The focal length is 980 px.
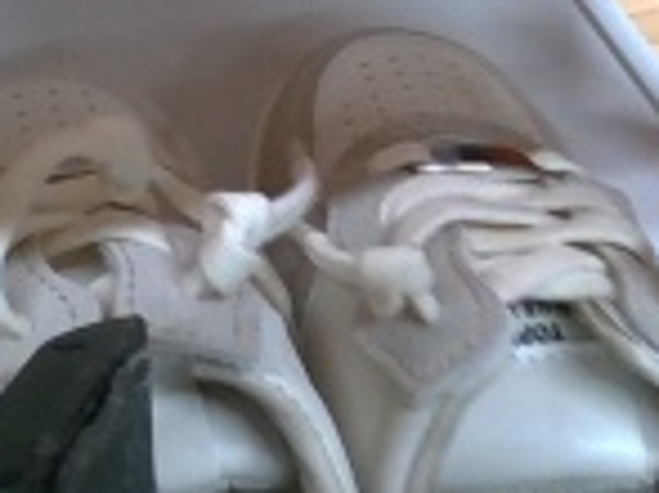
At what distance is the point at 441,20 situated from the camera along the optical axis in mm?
263

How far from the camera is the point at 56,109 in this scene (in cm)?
18.2

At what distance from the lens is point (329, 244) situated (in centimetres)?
16.2

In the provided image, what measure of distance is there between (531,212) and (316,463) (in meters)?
0.064

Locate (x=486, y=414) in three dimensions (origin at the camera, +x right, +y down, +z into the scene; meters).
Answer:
(0.021, 0.022, 0.128)

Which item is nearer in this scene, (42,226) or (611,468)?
(611,468)

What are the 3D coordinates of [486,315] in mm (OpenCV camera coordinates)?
(22, 10, 134)

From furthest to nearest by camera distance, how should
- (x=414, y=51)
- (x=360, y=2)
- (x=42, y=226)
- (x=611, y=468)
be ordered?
(x=360, y=2) → (x=414, y=51) → (x=42, y=226) → (x=611, y=468)

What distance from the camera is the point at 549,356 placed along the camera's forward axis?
138 millimetres

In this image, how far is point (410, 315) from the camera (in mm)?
140

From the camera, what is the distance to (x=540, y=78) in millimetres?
254

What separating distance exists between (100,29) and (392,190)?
113mm

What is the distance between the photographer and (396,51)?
0.701 ft

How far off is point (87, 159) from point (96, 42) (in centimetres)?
8.5

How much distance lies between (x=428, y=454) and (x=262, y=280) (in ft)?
0.134

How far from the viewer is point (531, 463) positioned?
0.413 ft

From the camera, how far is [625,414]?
0.134 metres

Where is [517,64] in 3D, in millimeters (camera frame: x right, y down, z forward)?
(48, -46, 256)

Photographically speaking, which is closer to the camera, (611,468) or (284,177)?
(611,468)

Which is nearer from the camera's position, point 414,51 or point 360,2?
point 414,51

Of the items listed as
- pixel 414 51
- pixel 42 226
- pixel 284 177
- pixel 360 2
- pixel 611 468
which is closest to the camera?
pixel 611 468

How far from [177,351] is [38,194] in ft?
0.144

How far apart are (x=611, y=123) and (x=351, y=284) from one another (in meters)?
0.125
